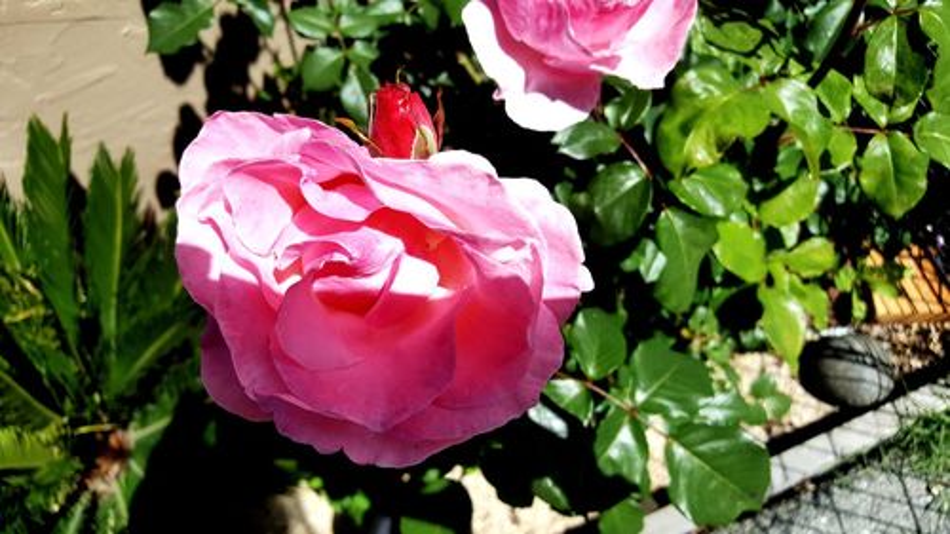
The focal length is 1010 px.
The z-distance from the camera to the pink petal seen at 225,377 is 314 millimeters.
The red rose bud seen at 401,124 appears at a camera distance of 305 millimeters.
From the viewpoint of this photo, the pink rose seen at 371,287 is 291 millimeters away.
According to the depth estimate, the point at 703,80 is 468 millimeters from the camera.
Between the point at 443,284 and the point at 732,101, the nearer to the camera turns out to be the point at 443,284.
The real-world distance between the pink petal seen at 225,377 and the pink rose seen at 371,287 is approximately 60 millimeters.
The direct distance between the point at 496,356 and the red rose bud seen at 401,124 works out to 76 millimeters.
